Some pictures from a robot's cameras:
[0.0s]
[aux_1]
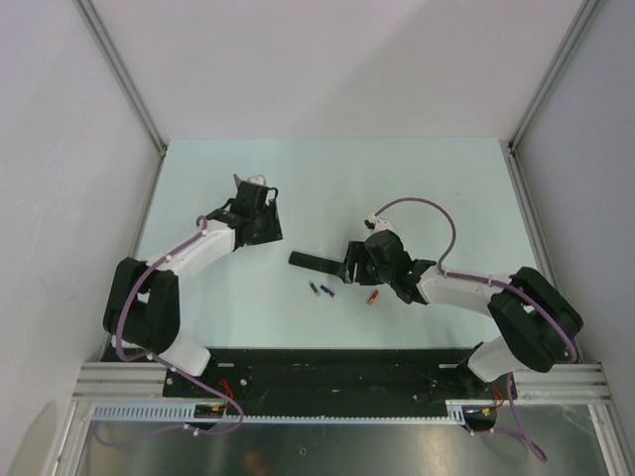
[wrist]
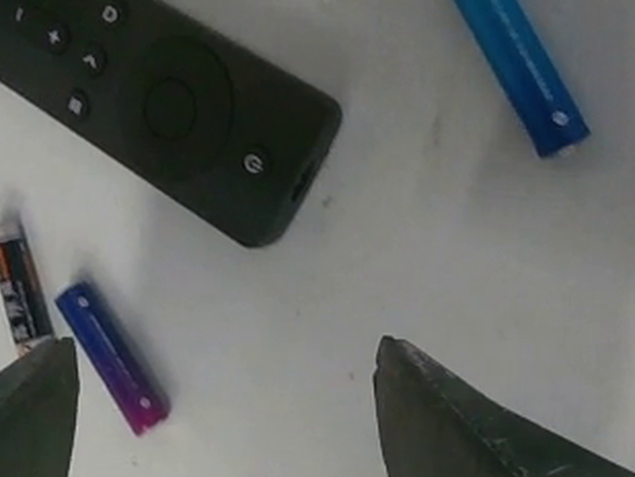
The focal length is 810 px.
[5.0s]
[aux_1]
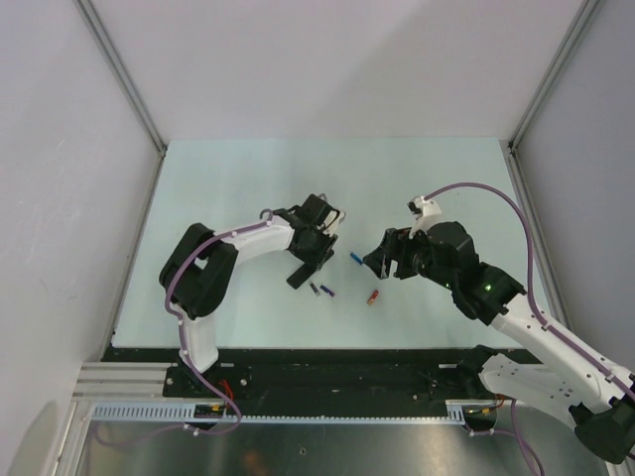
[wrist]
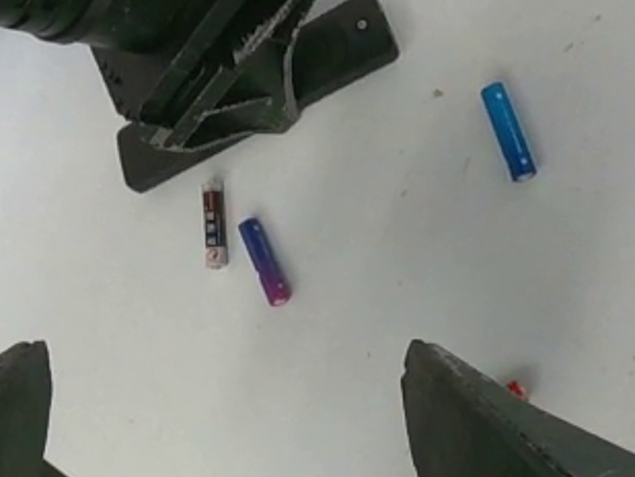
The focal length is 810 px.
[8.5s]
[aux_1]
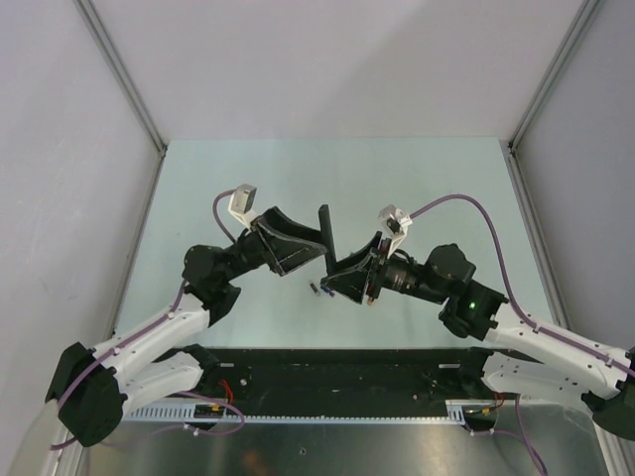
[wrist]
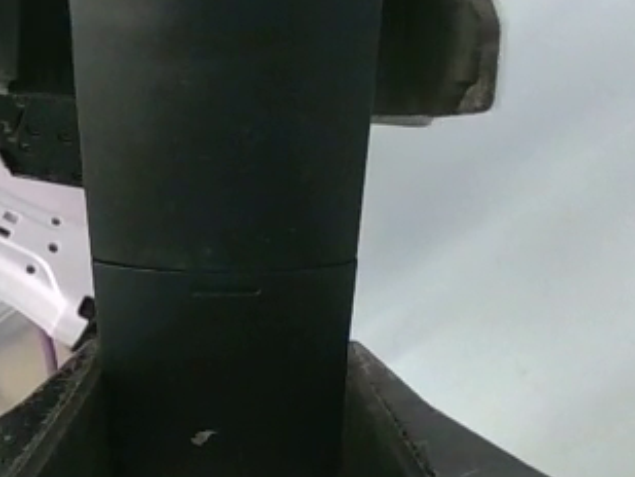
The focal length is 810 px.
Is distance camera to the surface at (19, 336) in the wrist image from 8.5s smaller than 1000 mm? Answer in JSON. {"estimate": true}
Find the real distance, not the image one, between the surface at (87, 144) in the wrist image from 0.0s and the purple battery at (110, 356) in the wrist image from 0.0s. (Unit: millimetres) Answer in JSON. {"estimate_mm": 56}
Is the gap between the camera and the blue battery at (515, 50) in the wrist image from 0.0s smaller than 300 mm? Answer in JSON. {"estimate": true}
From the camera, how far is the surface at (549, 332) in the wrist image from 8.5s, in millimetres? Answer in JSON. {"estimate_mm": 487}
